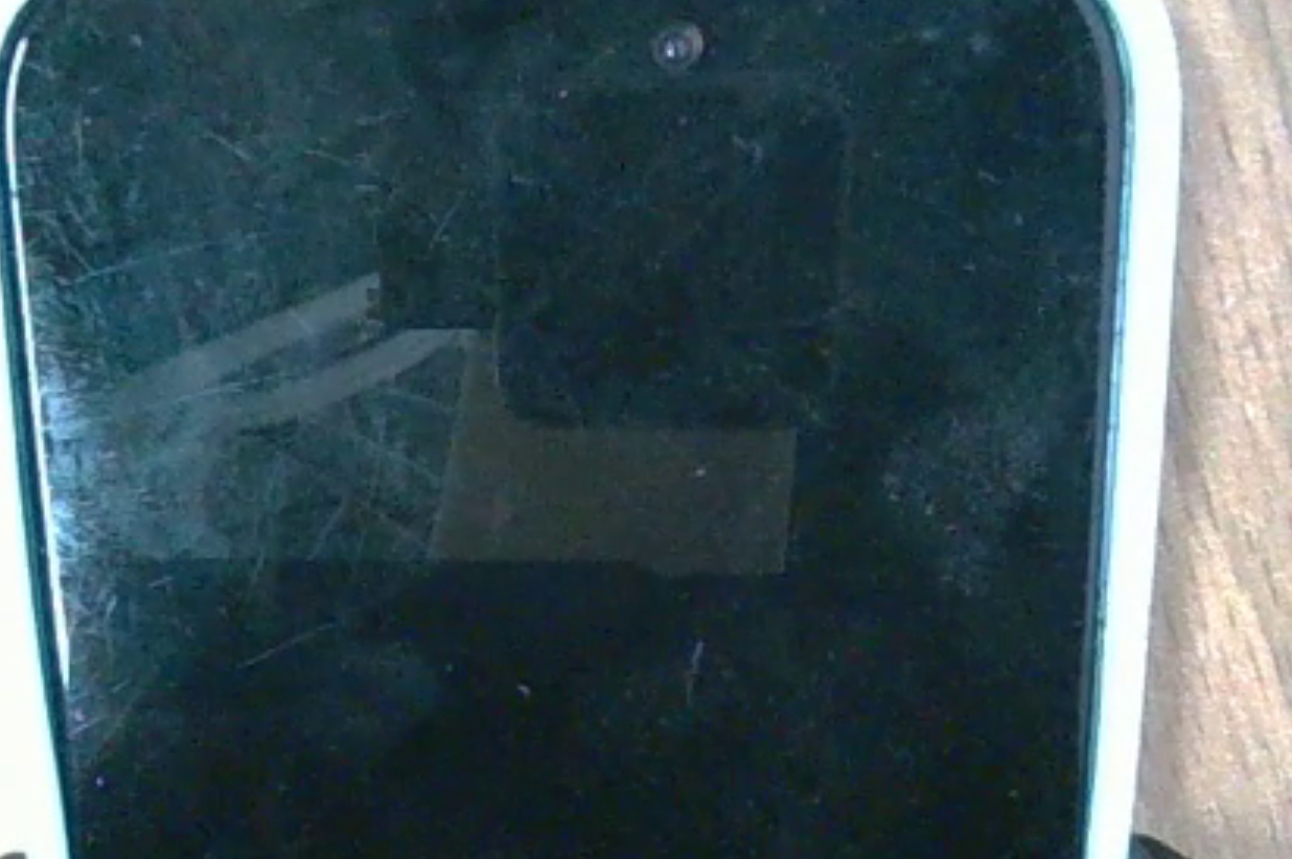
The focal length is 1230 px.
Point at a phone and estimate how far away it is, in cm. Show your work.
Pixel: (591, 302)
Edges: (34, 555), (1150, 550)
Apparent size = √((1150 - 34)² + (555 - 550)²) = 1116 px
Physical size ≈ 7.2 cm
Distance from the camera = focal length × physical size / apparent size = 1230 × 7.2 / 1116 = 7.9 cm
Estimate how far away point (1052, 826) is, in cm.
8.1
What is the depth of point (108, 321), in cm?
7.7
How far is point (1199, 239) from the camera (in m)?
0.09
